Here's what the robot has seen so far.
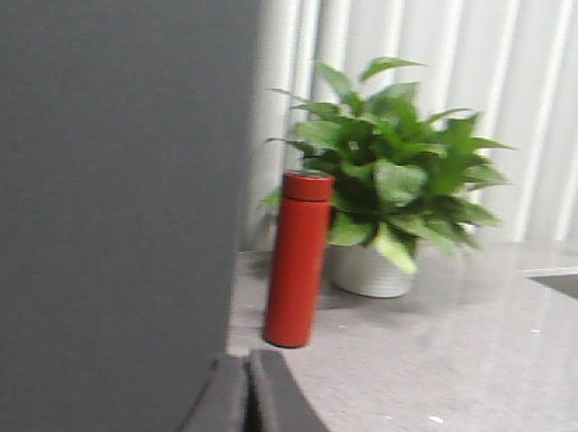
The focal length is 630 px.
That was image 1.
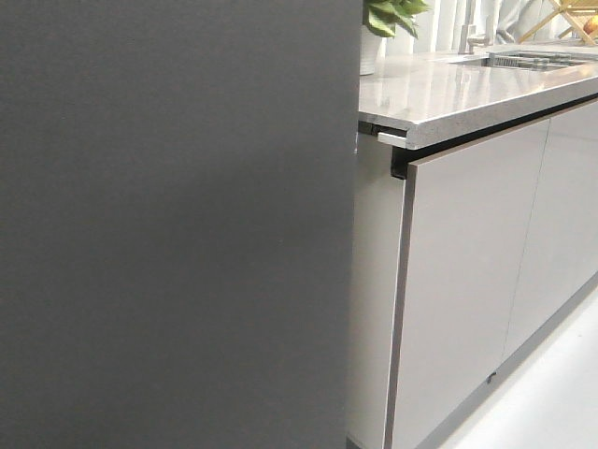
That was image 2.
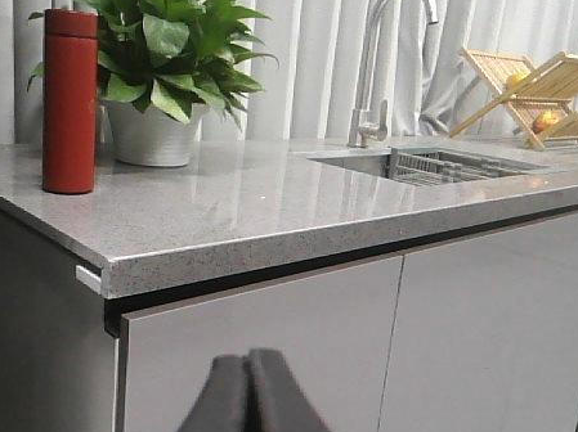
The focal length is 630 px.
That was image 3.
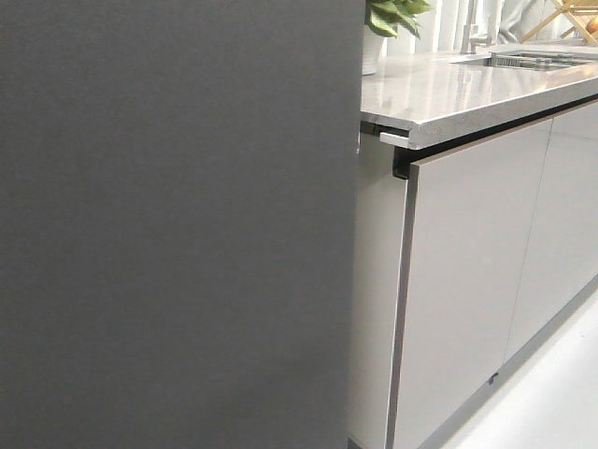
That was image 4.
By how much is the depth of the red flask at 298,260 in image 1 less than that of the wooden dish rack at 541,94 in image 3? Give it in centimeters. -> 119.9 cm
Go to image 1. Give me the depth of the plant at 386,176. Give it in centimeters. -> 86.8 cm
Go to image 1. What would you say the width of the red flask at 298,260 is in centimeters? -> 6.1 cm
